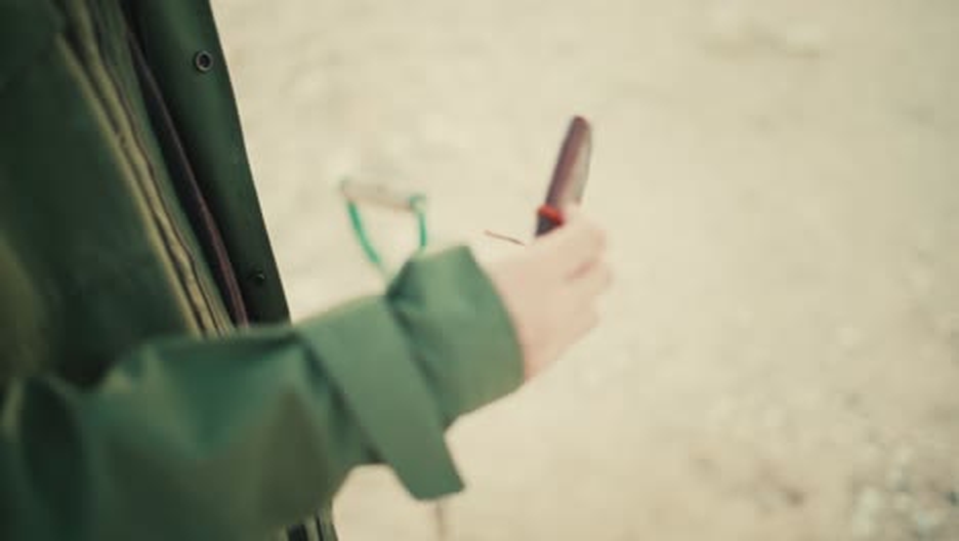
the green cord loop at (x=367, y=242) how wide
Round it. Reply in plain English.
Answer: The width of the green cord loop at (x=367, y=242) is 0.06 m.
